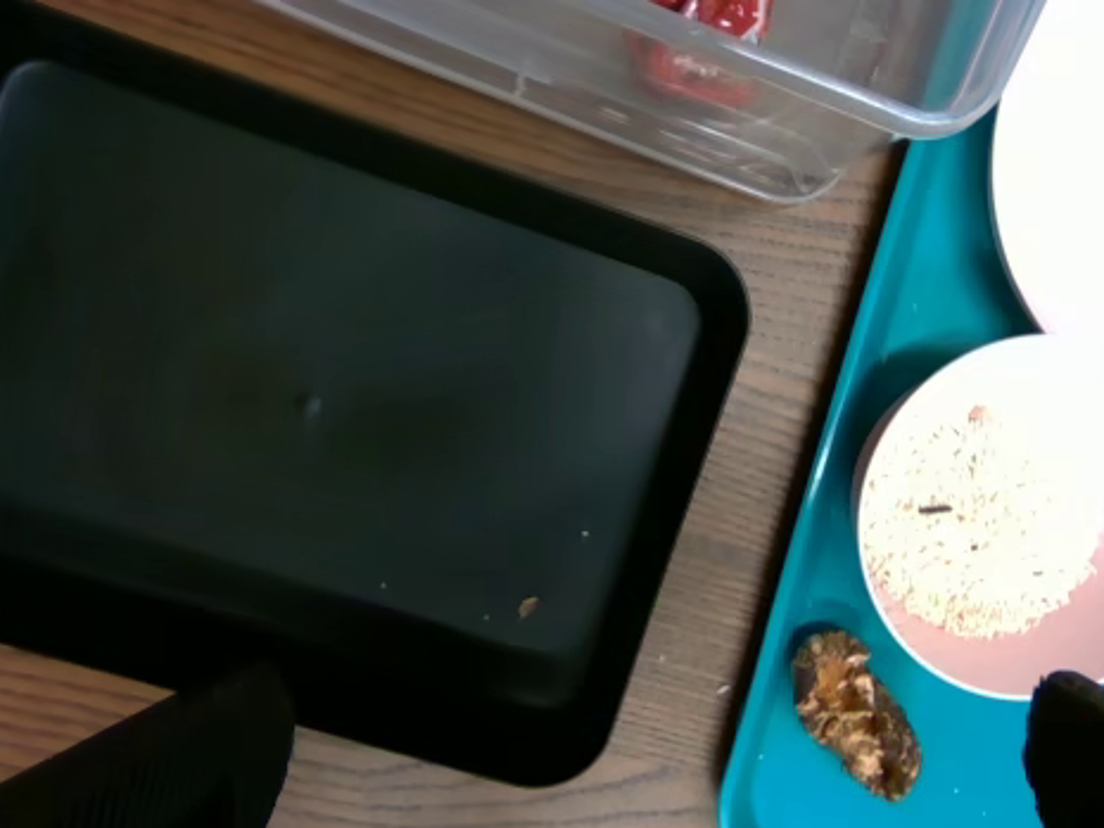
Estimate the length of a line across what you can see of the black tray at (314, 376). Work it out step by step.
True size ~ 20.4 cm
Edges: (161, 682), (348, 122)
Apparent size = sqrt((348 - 161)**2 + (682 - 122)**2) = 590 px
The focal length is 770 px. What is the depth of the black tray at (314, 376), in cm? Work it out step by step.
Distance = focal length * true size / apparent size = 770 * 20.4 / 590 = 26.6 cm
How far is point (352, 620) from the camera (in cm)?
27.9
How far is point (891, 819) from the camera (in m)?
0.303
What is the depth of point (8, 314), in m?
0.260
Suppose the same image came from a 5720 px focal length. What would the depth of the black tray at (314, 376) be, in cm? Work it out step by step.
Distance = focal length * true size / apparent size = 5720 * 20.4 / 590 = 197.8 cm
